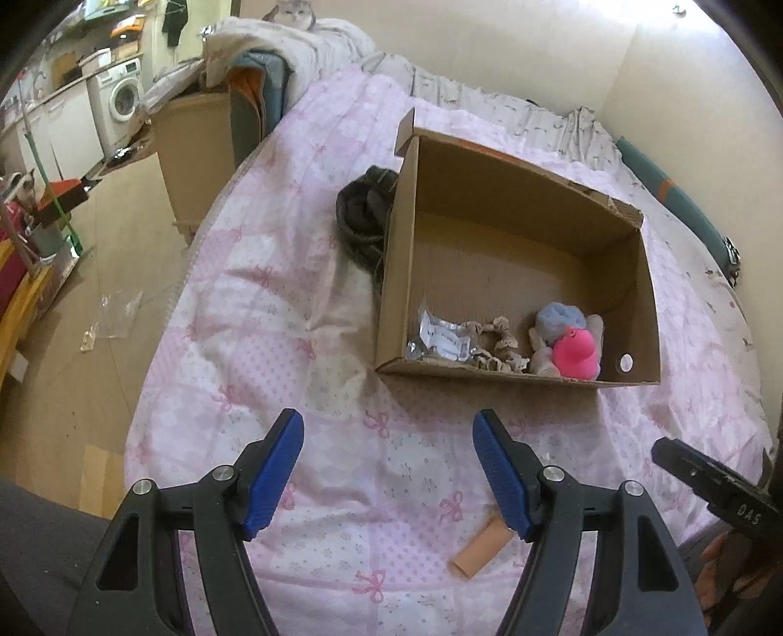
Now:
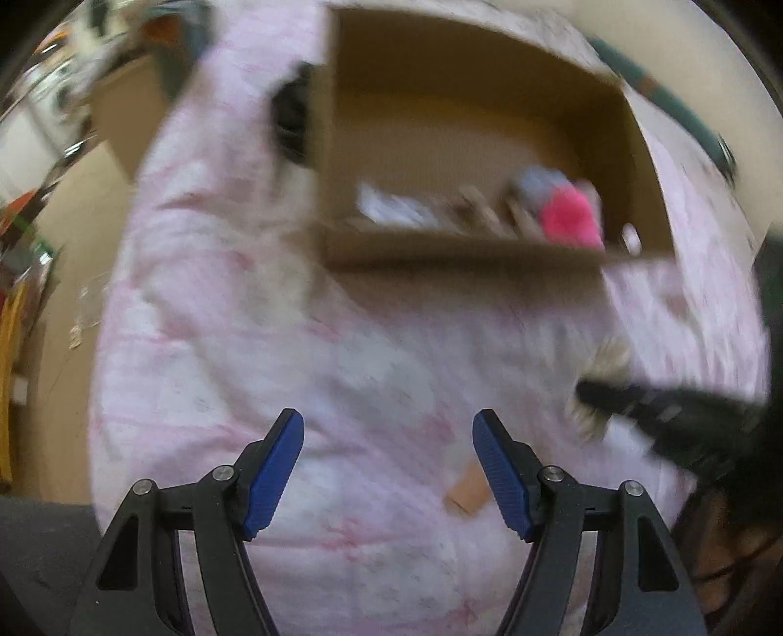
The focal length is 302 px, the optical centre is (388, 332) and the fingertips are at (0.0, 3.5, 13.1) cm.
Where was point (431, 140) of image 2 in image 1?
[476, 266]
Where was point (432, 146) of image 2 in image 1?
[476, 272]
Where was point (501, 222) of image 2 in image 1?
[521, 351]
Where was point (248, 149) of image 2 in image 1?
[315, 238]
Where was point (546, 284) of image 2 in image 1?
[549, 401]
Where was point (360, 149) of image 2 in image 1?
[417, 267]
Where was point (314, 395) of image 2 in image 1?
[362, 475]
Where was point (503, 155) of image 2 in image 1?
[532, 285]
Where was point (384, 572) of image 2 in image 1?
[398, 614]
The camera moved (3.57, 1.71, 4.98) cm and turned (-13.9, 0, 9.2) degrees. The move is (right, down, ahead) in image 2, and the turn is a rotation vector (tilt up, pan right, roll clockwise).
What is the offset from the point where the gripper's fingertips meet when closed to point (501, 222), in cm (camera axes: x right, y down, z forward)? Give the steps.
In image 1: (521, 351)
Lens distortion: too large to triangulate
Estimated depth ≈ 23.1 cm
Right of the camera ≈ 9.6 cm
Down from the camera ≈ -9.3 cm
From the fingertips = (right, down, depth) - fingertips = (9.6, -9.3, 23.1) - (0.0, 3.5, 13.1) = (9.6, -12.8, 10.0) cm
Between the fingers? no
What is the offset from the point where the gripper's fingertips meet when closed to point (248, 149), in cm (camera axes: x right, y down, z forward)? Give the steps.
In image 1: (315, 238)
Lens distortion: too large to triangulate
Estimated depth ≈ 22.8 cm
Right of the camera ≈ -13.5 cm
Down from the camera ≈ -17.7 cm
From the fingertips = (right, down, depth) - fingertips = (-13.5, -17.7, 22.8) - (0.0, 3.5, 13.1) = (-13.5, -21.2, 9.7) cm
Between the fingers? no
